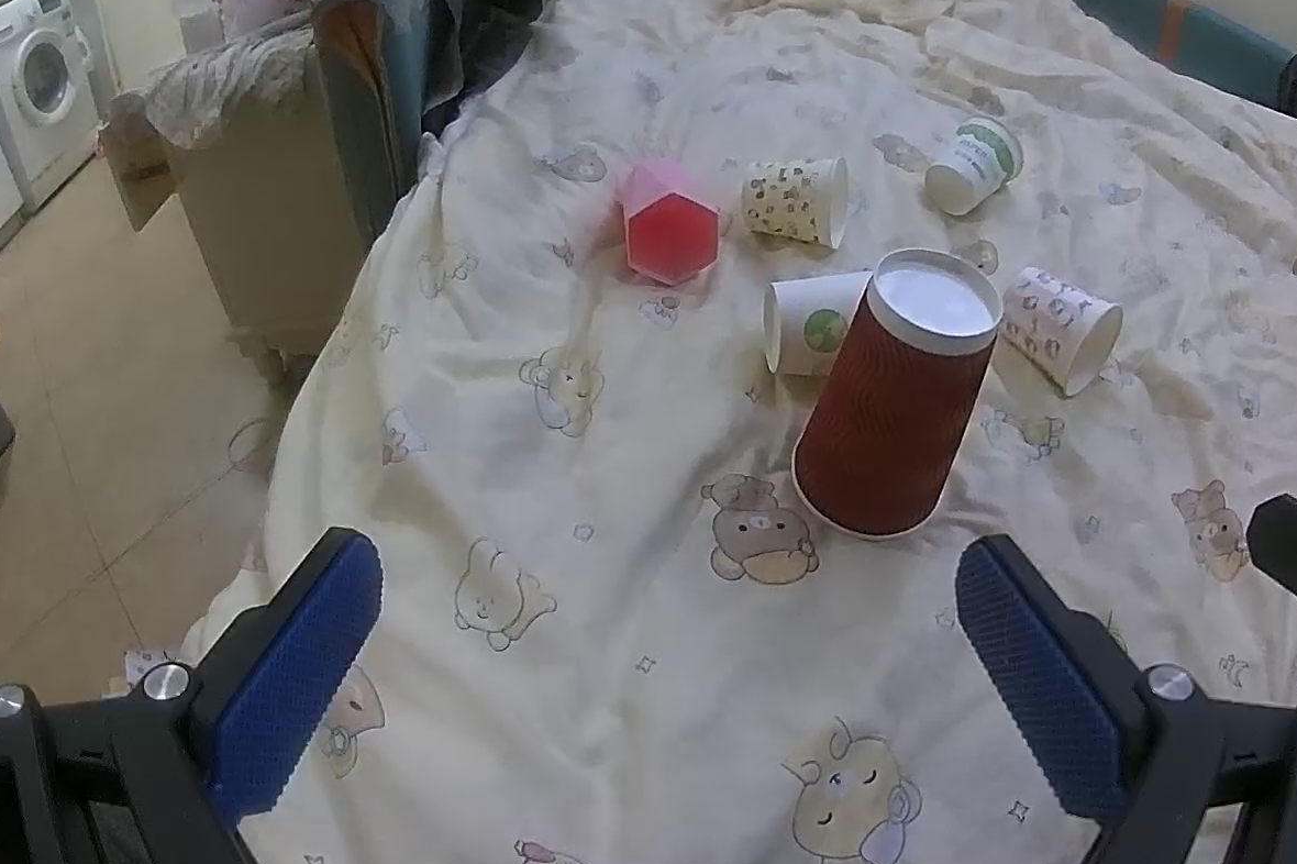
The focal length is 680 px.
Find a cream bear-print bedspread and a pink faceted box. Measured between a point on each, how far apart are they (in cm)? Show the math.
Cream bear-print bedspread: pixel (757, 775), depth ≈ 19.8 cm
Pink faceted box: pixel (672, 224), depth ≈ 44.2 cm
Difference across the image ≈ 22.8 cm
Depth difference = 44.2 - 19.8 = 24.4 cm
Total distance = √(difference across the image² + depth difference²) = √(22.8² + 24.4²) = 33.4 cm
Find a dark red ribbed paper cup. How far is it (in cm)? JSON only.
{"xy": [873, 458], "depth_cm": 28.7}
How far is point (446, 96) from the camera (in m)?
0.642
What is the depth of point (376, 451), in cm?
30.0
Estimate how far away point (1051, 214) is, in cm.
52.3
